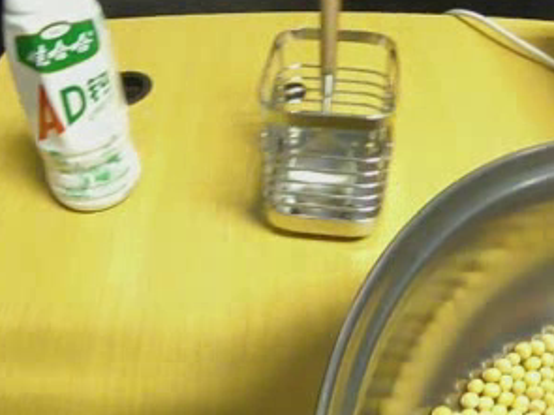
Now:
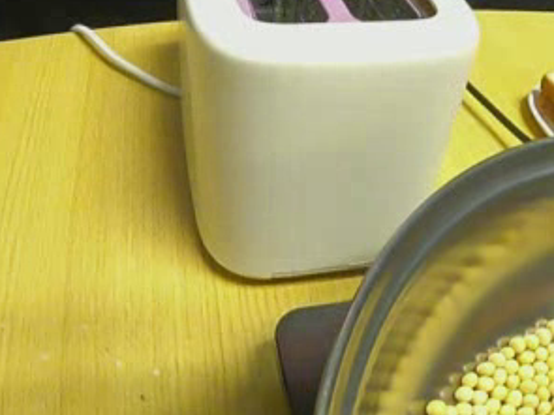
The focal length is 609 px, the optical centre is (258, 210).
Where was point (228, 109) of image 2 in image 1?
out of view
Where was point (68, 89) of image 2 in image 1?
[486, 61]
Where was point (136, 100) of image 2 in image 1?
[549, 78]
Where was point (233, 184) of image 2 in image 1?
out of view
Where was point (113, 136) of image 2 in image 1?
[550, 102]
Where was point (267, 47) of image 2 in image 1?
out of view
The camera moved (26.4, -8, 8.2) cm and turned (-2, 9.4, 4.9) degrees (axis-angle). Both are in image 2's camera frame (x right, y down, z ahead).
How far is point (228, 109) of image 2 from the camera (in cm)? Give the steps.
In image 1: out of view, so can't triangulate
Depth by eye ≈ 23.9 cm
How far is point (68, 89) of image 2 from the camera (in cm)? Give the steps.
In image 1: (486, 61)
Lens distortion: too large to triangulate
Depth by eye ≈ 46.7 cm
